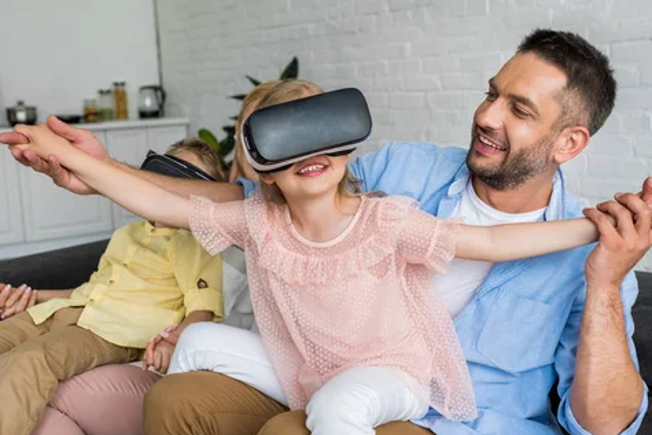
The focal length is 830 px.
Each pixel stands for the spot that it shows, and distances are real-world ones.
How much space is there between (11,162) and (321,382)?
176 inches

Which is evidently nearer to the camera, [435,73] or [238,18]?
[435,73]

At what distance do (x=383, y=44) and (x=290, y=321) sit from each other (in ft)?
9.78

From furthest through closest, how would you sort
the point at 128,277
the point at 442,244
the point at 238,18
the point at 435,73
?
the point at 238,18
the point at 435,73
the point at 128,277
the point at 442,244

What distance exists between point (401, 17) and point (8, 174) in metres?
2.87

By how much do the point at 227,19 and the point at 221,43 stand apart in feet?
0.60

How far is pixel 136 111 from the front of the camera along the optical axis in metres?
6.64

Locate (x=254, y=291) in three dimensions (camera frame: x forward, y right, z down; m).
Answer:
(1.69, -0.15, 0.15)

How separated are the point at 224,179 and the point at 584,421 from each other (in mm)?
1129

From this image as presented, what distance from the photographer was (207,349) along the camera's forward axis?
163cm

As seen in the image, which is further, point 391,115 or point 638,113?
point 391,115

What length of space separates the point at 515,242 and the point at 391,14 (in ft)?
9.81

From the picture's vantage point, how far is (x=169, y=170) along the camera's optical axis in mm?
2014

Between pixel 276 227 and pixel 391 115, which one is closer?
pixel 276 227

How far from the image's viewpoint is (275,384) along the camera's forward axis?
1.65 metres

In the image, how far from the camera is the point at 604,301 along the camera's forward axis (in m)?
1.48

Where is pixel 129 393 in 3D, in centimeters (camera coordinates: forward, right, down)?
(195, -46, 41)

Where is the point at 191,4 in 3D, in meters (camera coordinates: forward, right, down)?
(6.06, -0.98, -1.55)

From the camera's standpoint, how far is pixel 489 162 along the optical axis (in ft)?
5.44

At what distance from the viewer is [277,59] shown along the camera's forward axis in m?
5.20

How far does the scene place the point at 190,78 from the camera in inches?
246

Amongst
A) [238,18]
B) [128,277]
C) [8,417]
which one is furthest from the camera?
[238,18]

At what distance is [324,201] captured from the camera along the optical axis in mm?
1591
